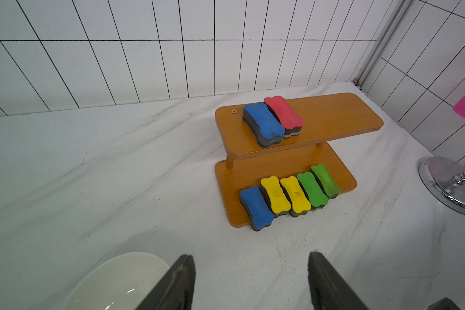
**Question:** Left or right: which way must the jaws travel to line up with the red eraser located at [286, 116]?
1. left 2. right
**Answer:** 2.

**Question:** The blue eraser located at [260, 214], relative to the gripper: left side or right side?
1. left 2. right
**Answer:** 2.

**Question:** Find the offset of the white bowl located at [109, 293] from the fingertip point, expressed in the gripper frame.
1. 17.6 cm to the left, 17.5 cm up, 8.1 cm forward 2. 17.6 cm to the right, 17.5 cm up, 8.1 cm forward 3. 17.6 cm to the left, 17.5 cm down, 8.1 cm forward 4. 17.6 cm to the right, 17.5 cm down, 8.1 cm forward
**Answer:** 3.

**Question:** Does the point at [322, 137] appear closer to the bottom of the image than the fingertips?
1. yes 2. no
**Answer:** 2.

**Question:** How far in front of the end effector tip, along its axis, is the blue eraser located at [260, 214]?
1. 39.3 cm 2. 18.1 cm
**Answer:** 2.

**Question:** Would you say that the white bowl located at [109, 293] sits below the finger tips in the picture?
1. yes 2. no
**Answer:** 1.

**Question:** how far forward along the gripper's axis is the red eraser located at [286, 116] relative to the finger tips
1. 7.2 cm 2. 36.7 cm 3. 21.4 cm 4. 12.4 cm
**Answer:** 3.

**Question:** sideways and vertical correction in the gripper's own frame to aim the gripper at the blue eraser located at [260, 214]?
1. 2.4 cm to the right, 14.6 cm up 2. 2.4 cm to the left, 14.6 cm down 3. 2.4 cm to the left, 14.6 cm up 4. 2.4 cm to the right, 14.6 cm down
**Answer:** 4.

